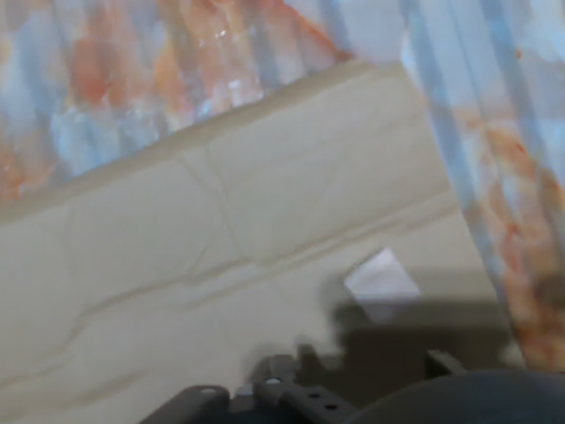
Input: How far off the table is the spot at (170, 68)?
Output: 0.000 metres
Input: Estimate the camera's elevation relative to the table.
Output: 0.339 metres
